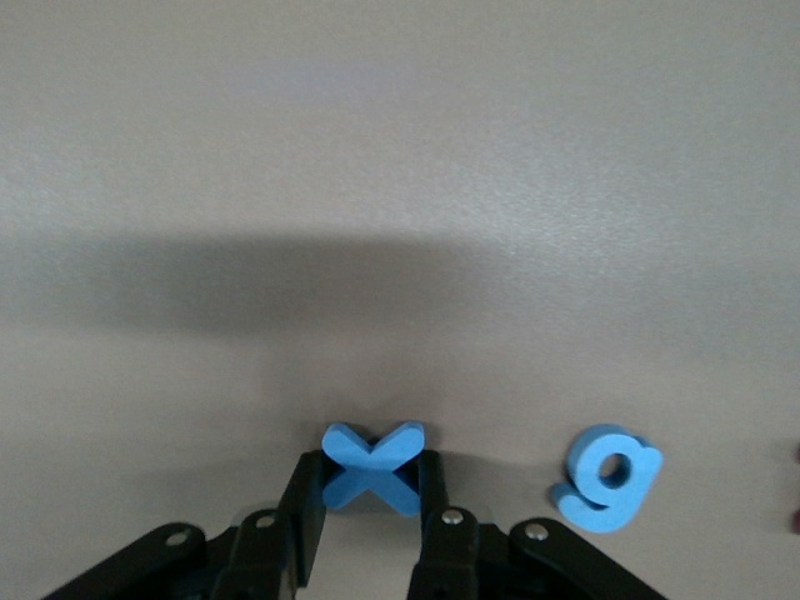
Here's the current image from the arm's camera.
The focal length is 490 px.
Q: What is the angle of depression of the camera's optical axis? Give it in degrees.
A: 85
